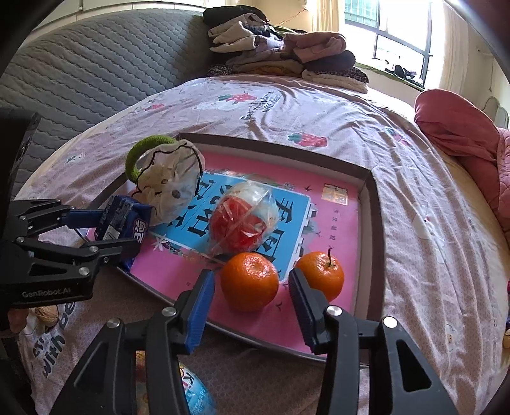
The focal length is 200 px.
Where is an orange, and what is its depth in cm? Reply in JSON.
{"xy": [248, 278], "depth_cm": 12.0}
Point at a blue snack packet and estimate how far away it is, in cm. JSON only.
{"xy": [126, 218], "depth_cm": 14.5}
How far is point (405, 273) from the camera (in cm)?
14.7
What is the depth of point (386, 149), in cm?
31.3
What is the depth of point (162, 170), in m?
0.166
